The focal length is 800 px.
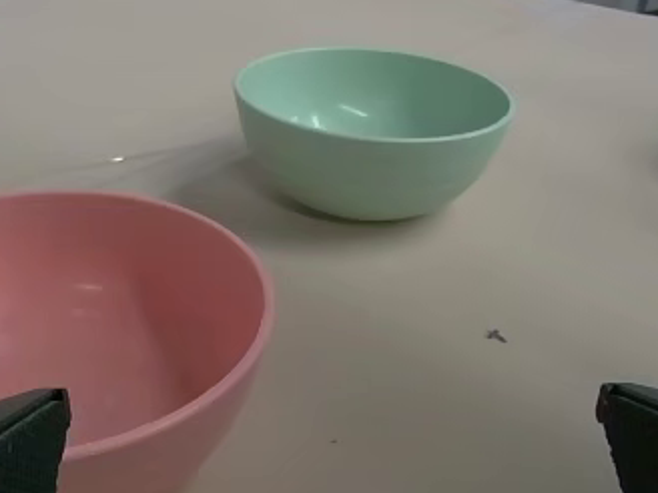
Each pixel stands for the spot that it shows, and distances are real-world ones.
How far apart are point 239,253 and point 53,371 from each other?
0.072 meters

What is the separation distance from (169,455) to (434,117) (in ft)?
0.932

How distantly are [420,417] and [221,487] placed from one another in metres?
0.071

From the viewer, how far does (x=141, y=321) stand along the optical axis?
26.3 centimetres

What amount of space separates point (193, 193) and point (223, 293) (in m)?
0.143

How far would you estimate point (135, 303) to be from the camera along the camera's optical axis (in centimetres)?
26.6

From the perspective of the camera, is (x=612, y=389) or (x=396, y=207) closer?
(x=612, y=389)

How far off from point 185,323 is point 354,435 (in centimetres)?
6.6

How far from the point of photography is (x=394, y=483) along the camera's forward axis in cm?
22.6

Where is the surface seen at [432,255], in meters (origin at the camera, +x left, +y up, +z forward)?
(-0.044, -0.005, 0.349)

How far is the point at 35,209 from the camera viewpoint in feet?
0.862

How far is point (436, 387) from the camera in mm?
268

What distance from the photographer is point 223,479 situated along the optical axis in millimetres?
219

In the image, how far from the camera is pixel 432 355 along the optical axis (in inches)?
11.17

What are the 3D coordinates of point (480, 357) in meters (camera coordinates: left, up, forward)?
(-0.054, -0.041, 0.288)

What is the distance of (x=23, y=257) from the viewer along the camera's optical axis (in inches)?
10.40

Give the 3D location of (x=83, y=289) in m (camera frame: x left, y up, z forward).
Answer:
(0.086, -0.015, 0.271)

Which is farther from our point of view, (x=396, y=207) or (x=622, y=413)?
(x=396, y=207)

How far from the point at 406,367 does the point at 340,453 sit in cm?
5.2

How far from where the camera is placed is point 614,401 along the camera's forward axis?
0.098 meters
